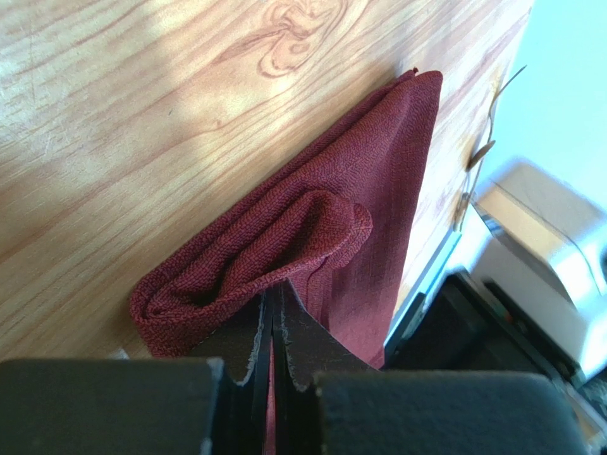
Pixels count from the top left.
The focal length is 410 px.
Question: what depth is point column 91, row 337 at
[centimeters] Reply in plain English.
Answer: The z-distance from the camera to point column 91, row 337 is 9.5 cm.

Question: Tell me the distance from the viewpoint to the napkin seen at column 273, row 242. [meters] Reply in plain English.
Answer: Along the camera's viewing axis, the napkin seen at column 273, row 242 is 0.132 m out.

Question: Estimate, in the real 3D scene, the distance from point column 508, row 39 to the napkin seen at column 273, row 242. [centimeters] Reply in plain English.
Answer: Straight-line distance, point column 508, row 39 to the napkin seen at column 273, row 242: 36.8 cm.

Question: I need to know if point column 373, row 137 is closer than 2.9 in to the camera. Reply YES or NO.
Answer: NO

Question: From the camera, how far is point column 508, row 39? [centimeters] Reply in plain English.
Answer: In this image, the depth of point column 508, row 39 is roughly 38.9 cm.

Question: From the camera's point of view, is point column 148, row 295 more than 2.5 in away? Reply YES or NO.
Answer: YES

